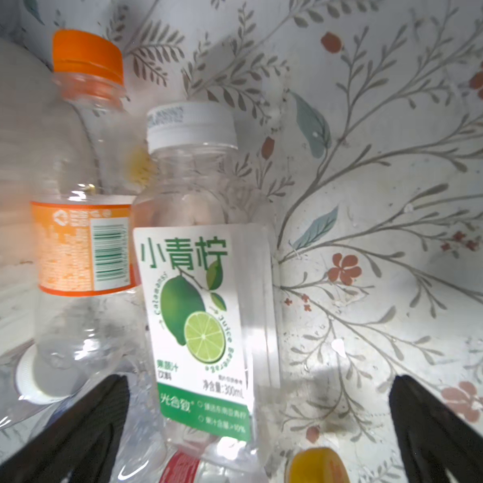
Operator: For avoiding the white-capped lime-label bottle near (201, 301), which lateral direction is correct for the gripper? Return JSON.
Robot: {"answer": "right"}
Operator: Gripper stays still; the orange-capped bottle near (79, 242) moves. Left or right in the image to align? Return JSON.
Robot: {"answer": "right"}
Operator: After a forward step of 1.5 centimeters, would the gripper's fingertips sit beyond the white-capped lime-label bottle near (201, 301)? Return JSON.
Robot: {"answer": false}
